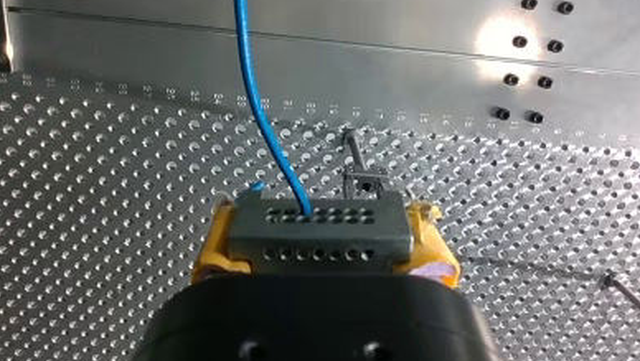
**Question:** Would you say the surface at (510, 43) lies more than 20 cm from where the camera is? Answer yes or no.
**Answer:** yes

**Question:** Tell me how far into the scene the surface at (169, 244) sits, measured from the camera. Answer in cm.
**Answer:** 47.3 cm

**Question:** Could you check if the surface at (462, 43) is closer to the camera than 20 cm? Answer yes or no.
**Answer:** no

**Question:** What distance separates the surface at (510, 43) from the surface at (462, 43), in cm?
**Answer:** 3.9 cm

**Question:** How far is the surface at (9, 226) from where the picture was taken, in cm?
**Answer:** 46.3 cm

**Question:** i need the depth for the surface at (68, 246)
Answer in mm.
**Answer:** 471 mm

